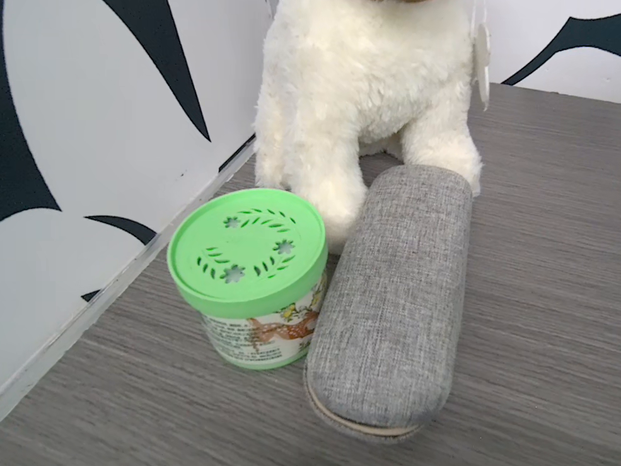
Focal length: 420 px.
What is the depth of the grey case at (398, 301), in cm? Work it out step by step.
True size ≈ 5.9 cm
Edges: (330, 282), (462, 320)
Size in pixels = sqrt((462 - 330)^2 + (320 - 282)^2) = 137 px
Depth = focal length * true size / size in pixels = 420 * 5.9 / 137 = 18.1 cm
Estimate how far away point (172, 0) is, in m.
0.31
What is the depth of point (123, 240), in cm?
32.6
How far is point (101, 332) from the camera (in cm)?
21.4
